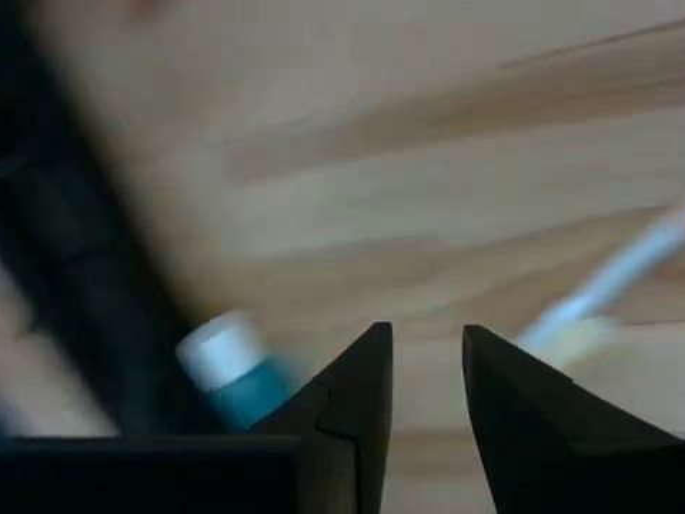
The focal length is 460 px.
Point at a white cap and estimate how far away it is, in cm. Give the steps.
Position in the image: (220, 351)
Endpoints: (188, 372), (254, 330)
Apparent size = sqrt((254 - 188)^2 + (372 - 330)^2) = 78 px
Real size ≈ 3.0 cm
Distance = focal length * real size / apparent size = 460 * 3.0 / 78 = 17.7 cm
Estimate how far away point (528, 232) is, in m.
0.14
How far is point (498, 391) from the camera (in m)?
0.08
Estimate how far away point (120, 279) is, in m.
0.17
